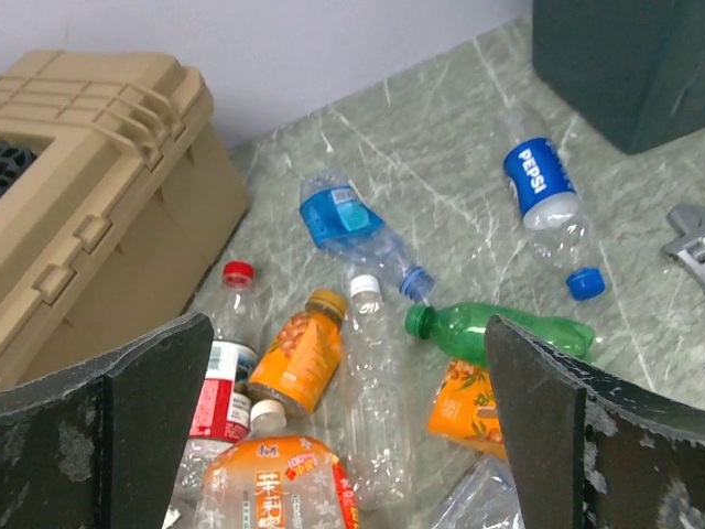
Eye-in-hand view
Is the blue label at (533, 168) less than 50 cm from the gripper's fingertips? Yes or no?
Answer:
Yes.
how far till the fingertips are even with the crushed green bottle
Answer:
14.1 cm.
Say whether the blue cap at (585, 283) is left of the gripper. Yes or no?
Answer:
No.
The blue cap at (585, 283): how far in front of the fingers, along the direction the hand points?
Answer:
17.8 cm.
